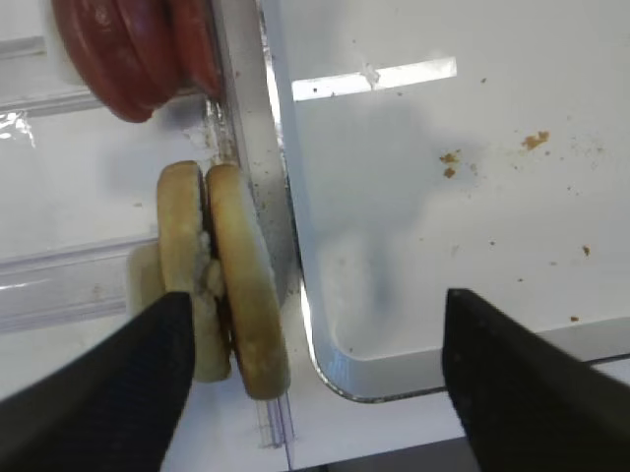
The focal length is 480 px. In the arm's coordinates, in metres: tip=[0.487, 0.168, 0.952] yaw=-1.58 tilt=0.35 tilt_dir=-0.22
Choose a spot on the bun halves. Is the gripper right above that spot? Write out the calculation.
Bun halves: pixel (248, 285)
Where the gripper would land: (298, 263)
Gap right in the picture ≈ -0.020 m
Gap up in the picture ≈ 0.004 m
Picture right, in the arm's axes = (cos(yaw), sin(yaw)) = (cos(-1.58), sin(-1.58)) = (-0.009, -1.000)
Picture up, in the arm's axes = (-sin(yaw), cos(yaw)) = (1.000, -0.009)
Move = gap right * picture right + gap up * picture up = -0.020 * (-0.009, -1.000) + 0.004 * (1.000, -0.009) = (0.004, 0.020) m
Goal = tip + move = (0.487, 0.168) + (0.004, 0.020) = (0.491, 0.188) m
Distance to move = sqrt(0.004^2 + 0.020^2) = 0.02040 m
Lined up (within 0.02 m)? 0.02040 >= 0.02, so no
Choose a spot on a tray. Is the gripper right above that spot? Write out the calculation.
Tray: pixel (394, 226)
Where the gripper would land: (298, 263)
Gap right in the picture ≈ 0.049 m
Gap up in the picture ≈ 0.016 m
Picture right, in the arm's axes = (cos(yaw), sin(yaw)) = (cos(-1.58), sin(-1.58)) = (-0.009, -1.000)
Picture up, in the arm's axes = (-sin(yaw), cos(yaw)) = (1.000, -0.009)
Move = gap right * picture right + gap up * picture up = 0.049 * (-0.009, -1.000) + 0.016 * (1.000, -0.009) = (0.016, -0.049) m
Goal = tip + move = (0.487, 0.168) + (0.016, -0.049) = (0.503, 0.119) m
Distance to move = sqrt(0.016^2 + (-0.049)^2) = 0.052 m
Lined up (within 0.02 m)? 0.052 >= 0.02, so no
